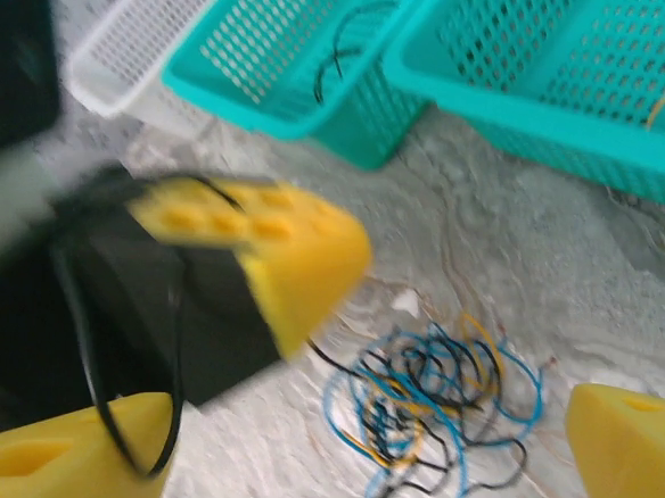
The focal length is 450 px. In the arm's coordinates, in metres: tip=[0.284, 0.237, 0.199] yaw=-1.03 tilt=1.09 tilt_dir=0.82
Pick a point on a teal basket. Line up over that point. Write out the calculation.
Teal basket: at (558, 59)
Going straight down, the gripper lands at: (537, 475)
Error right in the picture ≈ 0.080 m
Error up in the picture ≈ 0.273 m
Picture right, in the arm's axes = (cos(yaw), sin(yaw)) = (cos(-1.03), sin(-1.03)) = (0.515, -0.857)
Picture up, in the arm's axes = (-sin(yaw), cos(yaw)) = (0.857, 0.515)
Move = error right × picture right + error up × picture up = 0.080 × (0.515, -0.857) + 0.273 × (0.857, 0.515) = (0.275, 0.072) m
Target = tip + move = (0.284, 0.237) + (0.275, 0.072) = (0.559, 0.309) m
Distance to move = √(0.275² + 0.072²) = 0.284 m
Lined up already (within 0.02 m)? 0.284 ≥ 0.02, so no
